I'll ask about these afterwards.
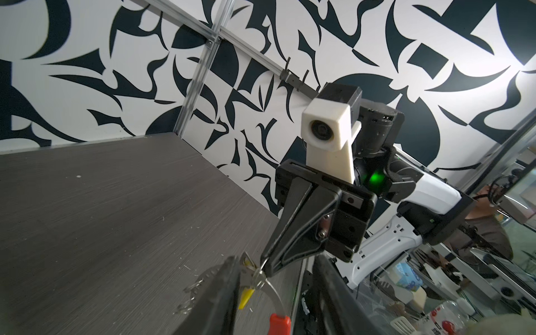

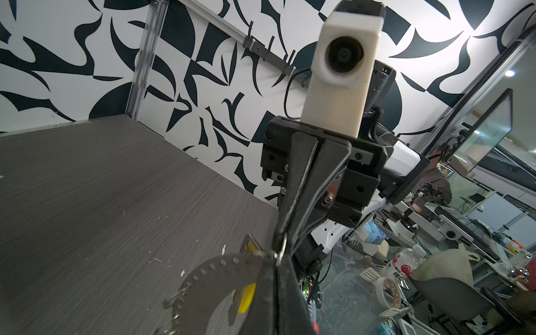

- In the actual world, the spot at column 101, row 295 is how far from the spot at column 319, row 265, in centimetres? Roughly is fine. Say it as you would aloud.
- Forty-three centimetres
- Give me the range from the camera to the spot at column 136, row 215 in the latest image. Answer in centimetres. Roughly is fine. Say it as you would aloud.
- Forty-four centimetres
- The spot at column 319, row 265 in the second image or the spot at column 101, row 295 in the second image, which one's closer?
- The spot at column 101, row 295 in the second image
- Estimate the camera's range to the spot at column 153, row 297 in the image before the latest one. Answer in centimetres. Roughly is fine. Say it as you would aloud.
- Thirty-five centimetres
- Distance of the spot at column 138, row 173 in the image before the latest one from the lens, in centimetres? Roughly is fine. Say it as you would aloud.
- Fifty-five centimetres
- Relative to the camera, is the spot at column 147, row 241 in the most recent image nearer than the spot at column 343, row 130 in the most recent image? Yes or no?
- No
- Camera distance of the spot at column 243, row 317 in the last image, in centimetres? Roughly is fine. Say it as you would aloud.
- Thirty-nine centimetres
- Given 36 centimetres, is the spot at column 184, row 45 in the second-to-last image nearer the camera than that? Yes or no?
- No
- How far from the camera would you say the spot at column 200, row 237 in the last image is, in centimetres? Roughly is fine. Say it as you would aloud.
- Forty-nine centimetres
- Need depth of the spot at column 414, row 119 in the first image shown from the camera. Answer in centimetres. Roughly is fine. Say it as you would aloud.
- Sixty-two centimetres
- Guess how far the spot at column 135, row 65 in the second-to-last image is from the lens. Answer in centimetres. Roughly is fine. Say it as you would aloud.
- Fifty-seven centimetres
